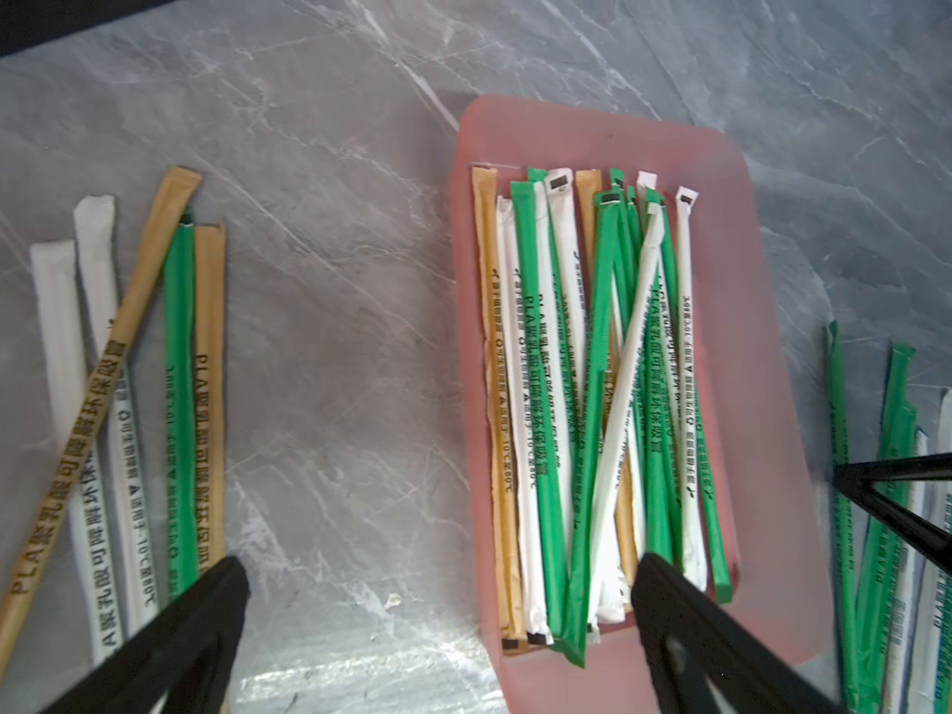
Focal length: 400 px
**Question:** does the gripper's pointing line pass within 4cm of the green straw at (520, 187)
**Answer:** no

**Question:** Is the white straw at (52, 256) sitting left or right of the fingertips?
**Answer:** left

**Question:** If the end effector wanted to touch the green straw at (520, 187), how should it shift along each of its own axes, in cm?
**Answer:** right 4.4cm, up 6.3cm, forward 18.5cm

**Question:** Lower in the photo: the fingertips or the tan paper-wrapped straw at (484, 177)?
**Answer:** the fingertips

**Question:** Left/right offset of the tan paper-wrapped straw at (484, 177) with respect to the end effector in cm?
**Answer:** right 2.3cm

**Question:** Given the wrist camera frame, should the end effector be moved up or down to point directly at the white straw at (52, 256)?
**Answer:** up

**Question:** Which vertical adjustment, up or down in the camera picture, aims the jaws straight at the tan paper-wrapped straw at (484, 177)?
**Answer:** up

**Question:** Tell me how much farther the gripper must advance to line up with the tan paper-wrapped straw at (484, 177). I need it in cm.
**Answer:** ~18.9cm

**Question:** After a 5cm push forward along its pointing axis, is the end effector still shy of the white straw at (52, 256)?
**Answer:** yes

